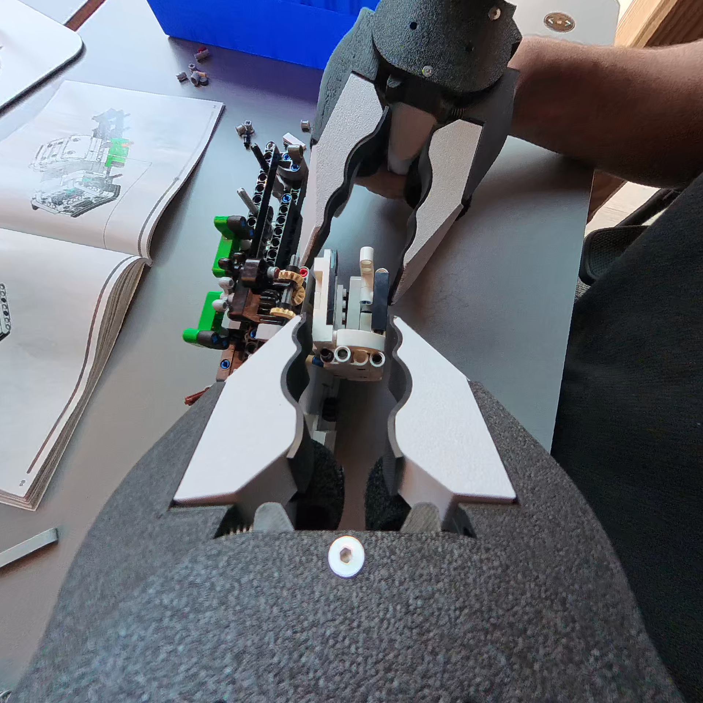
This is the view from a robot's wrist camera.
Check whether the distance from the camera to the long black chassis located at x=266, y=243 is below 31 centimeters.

Yes

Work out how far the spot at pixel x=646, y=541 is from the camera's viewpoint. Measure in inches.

6.1 inches

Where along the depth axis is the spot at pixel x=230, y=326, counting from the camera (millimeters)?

154 millimeters

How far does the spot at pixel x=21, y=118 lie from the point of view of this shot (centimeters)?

29.6 centimeters

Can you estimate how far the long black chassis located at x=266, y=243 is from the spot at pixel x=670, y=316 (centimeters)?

24.4 centimeters

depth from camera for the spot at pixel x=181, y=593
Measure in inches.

1.8 inches

